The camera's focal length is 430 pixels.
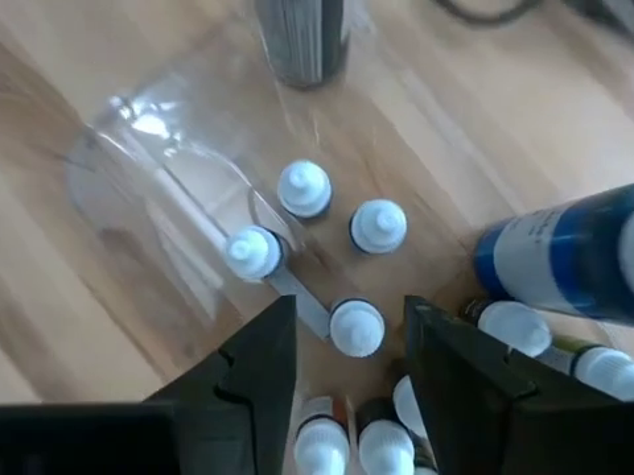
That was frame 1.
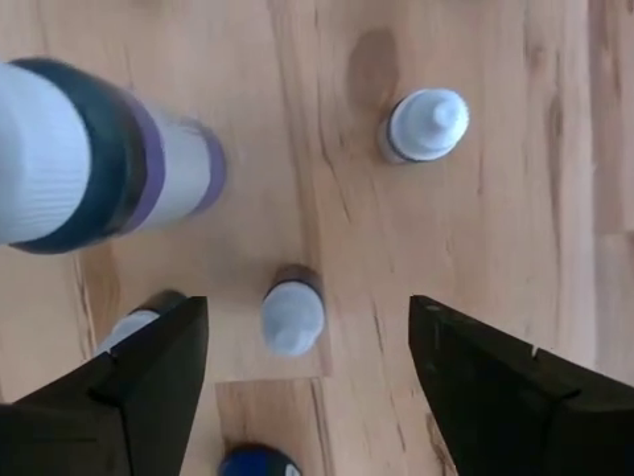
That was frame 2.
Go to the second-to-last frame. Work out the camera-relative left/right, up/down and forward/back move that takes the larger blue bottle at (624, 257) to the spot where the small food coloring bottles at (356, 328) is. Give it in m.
left by 0.053, down by 0.025, forward by 0.046

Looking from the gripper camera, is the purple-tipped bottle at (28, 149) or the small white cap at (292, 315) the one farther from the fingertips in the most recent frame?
purple-tipped bottle

